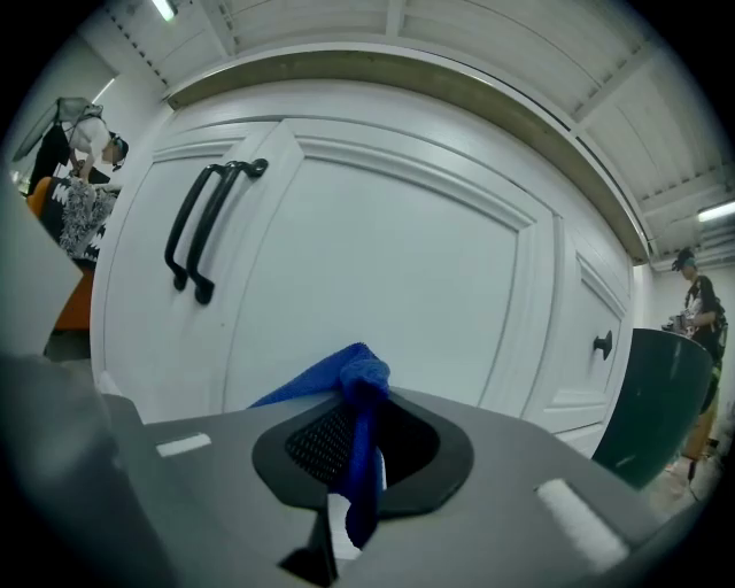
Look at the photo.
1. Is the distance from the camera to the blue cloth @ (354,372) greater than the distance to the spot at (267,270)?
nope
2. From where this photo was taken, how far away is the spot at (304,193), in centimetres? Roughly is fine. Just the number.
11
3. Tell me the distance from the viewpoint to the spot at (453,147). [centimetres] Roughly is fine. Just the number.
12
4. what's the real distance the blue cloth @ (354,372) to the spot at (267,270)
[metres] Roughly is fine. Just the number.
0.09
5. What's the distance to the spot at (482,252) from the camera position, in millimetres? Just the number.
111
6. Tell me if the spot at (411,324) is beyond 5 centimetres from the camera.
yep
